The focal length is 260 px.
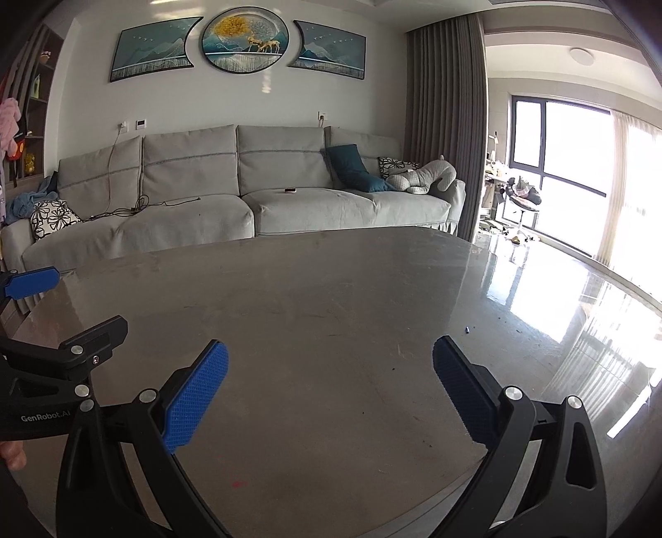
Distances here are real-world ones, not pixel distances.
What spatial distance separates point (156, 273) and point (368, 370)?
0.47 m

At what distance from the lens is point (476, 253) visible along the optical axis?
2.202ft

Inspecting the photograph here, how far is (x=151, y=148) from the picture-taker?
4.225ft

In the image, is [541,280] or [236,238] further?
[236,238]

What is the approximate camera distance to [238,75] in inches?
58.42

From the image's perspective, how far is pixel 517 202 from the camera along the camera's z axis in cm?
244.9

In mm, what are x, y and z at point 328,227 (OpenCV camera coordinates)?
(-14, -245, 1367)

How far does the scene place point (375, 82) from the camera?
6.546 ft

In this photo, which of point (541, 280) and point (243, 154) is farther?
point (243, 154)

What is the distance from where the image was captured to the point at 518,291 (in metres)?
0.46

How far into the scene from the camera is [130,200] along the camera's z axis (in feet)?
4.04

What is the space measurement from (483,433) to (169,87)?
7.645ft

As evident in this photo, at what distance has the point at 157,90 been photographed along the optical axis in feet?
4.06

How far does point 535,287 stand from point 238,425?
66.3cm

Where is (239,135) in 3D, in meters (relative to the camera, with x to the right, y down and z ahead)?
(-0.671, -1.011, 1.590)

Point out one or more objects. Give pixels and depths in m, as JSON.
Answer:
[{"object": "tiny dark scrap", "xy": [468, 330], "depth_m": 0.340}]

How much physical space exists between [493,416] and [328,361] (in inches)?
9.31

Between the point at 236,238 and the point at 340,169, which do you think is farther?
the point at 340,169
